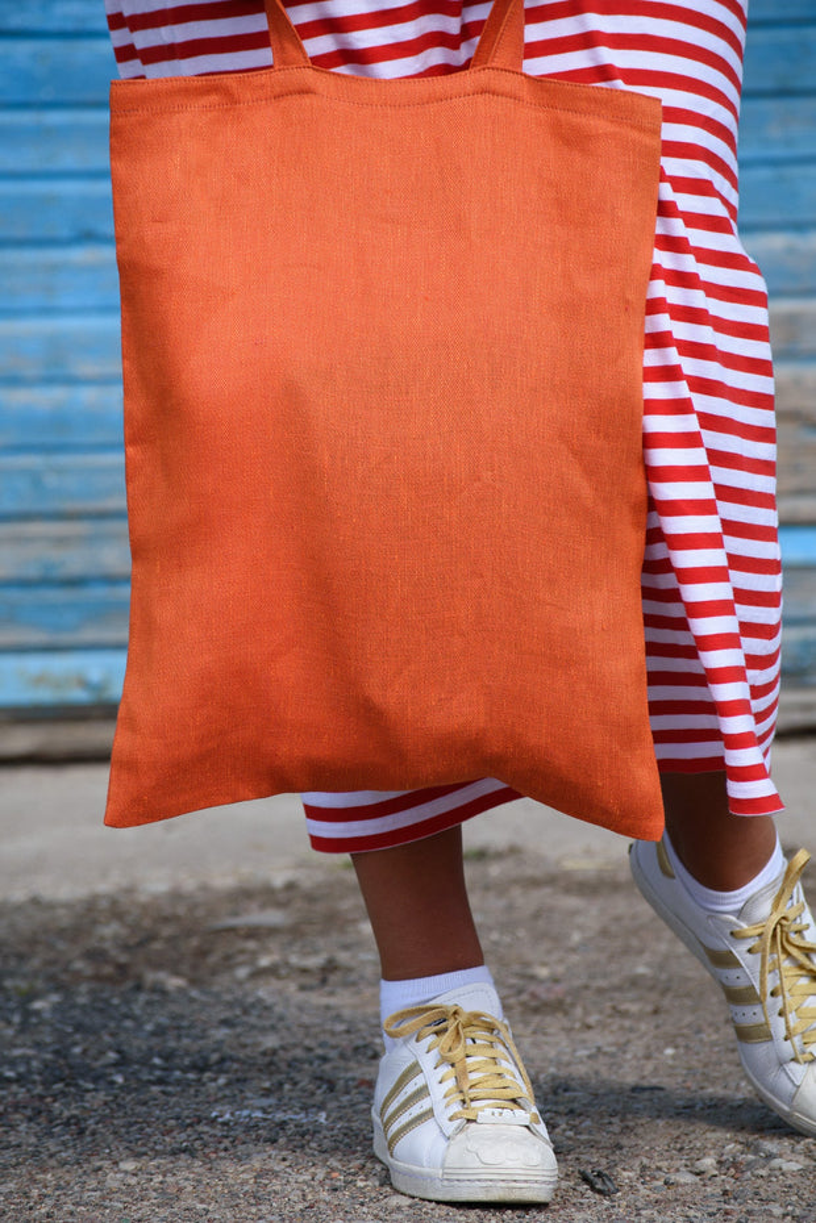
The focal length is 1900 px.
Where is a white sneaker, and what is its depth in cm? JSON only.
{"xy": [458, 1105], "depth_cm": 129.2}
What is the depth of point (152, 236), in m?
1.182
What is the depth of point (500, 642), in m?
1.166
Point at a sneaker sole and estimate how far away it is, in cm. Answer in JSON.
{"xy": [465, 1181], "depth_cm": 126.6}
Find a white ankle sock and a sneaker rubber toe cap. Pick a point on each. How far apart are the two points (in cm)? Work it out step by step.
White ankle sock: at (725, 897), depth ≈ 136.5 cm
Sneaker rubber toe cap: at (499, 1151), depth ≈ 126.4 cm
Gap in the image plane ≈ 22.7 cm
Depth gap = 136.5 - 126.4 = 10.1 cm
Straight-line distance = sqrt(gap in the image plane^2 + depth gap^2) = sqrt(22.7^2 + 10.1^2) = 24.8 cm
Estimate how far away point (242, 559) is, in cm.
116.7
